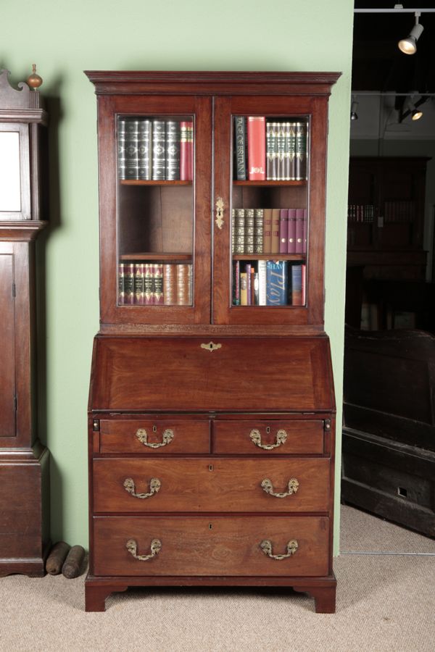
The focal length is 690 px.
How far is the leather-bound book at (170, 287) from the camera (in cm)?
282.4
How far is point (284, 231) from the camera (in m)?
2.822
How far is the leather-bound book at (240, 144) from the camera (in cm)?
275.8
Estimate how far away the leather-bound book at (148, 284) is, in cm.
282.6
